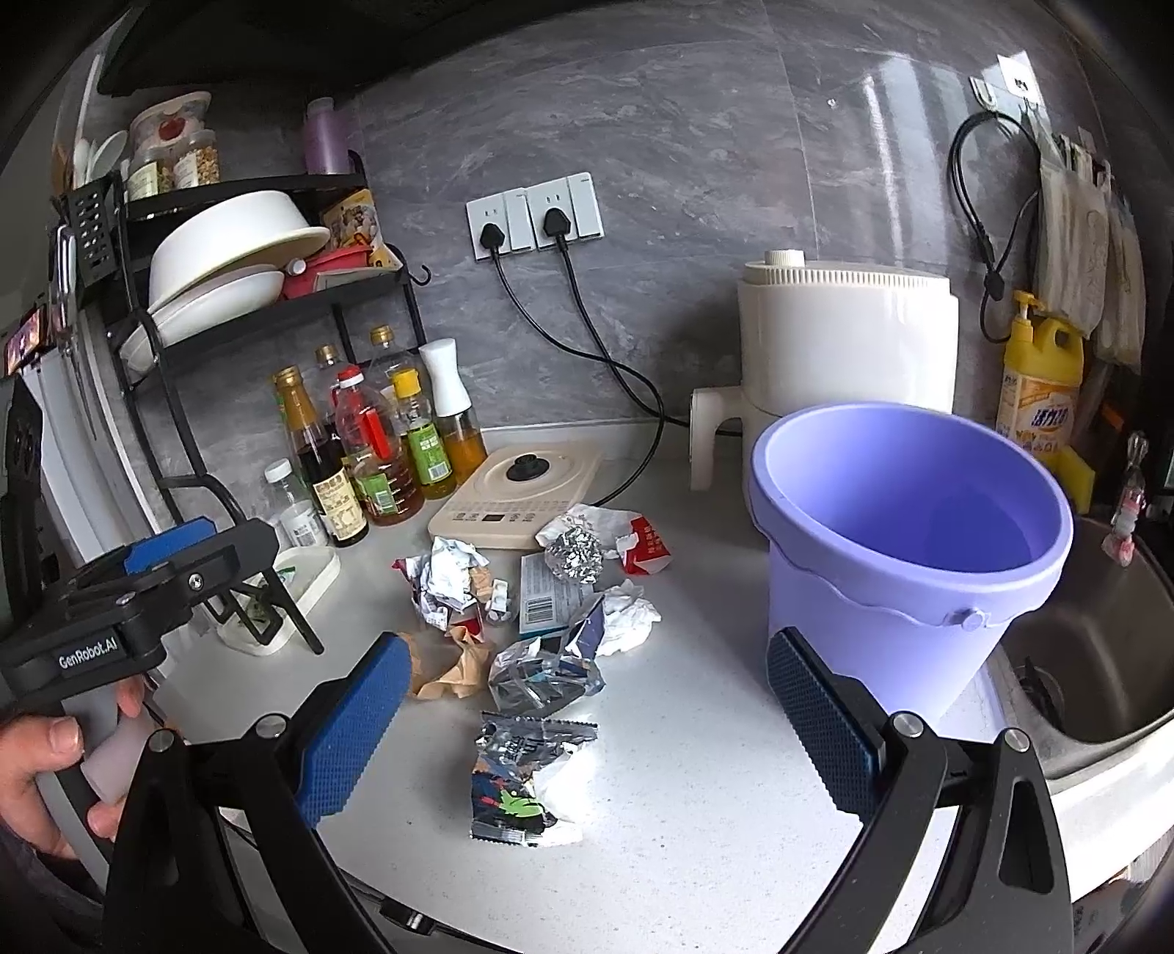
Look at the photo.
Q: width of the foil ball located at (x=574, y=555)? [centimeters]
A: Just about 4.8 centimeters.
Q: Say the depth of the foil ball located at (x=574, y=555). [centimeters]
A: About 36.1 centimeters.
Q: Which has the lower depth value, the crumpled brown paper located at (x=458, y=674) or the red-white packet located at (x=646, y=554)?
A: That's the crumpled brown paper.
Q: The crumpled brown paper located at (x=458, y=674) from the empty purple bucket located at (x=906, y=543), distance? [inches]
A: It's about 13.8 inches.
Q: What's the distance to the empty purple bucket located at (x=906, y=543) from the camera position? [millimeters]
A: 283 millimeters from the camera.
